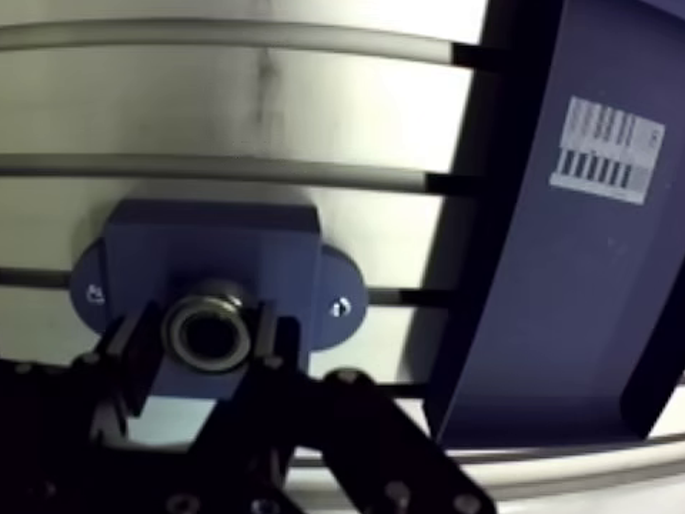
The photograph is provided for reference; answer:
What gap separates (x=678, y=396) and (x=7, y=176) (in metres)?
0.369

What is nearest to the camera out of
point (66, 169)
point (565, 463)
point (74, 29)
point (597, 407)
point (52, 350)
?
point (74, 29)

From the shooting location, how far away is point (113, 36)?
0.563 ft

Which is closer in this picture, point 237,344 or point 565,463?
point 237,344

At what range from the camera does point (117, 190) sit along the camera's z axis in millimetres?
192

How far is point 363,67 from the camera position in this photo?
0.599 feet

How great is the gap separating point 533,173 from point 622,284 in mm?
77

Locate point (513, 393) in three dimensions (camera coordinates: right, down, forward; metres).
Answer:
(0.083, 0.065, 0.250)

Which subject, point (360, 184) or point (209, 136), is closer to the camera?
point (209, 136)

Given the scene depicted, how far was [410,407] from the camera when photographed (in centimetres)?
25.1

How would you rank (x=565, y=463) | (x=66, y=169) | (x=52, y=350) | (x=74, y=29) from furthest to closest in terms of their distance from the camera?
(x=565, y=463) → (x=52, y=350) → (x=66, y=169) → (x=74, y=29)

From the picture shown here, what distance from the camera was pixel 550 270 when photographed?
221 millimetres

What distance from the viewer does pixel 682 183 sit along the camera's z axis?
0.684 ft

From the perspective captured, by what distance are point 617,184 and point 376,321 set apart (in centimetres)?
11.8

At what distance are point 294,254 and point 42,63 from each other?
116mm

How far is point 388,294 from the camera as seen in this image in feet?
0.759

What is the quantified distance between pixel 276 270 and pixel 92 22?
0.113m

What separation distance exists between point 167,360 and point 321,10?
0.137m

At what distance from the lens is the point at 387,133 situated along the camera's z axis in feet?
0.636

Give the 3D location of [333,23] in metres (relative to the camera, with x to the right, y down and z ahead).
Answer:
(-0.002, -0.079, 0.174)

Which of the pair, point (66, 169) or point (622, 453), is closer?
point (66, 169)

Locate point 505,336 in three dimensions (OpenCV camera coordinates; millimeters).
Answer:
(73, 35, 234)

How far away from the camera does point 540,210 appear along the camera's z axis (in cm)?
20.8
